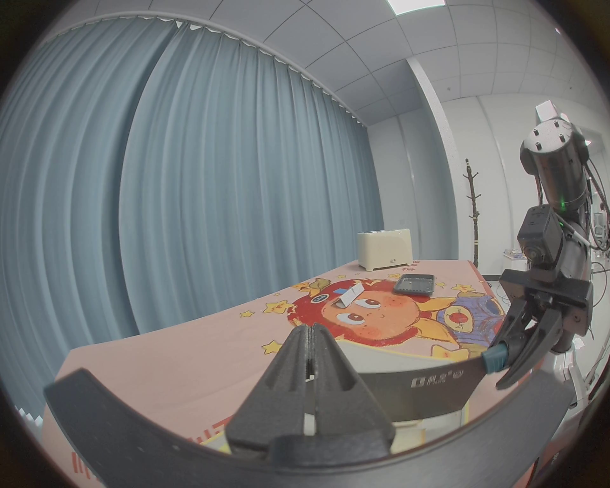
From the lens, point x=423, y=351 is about 179 mm away.
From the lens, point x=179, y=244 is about 717 mm away.
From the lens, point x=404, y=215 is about 2575 mm away.
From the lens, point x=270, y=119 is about 1127 mm away.
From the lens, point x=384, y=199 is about 2771 mm away.
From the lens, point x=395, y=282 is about 481 mm away.
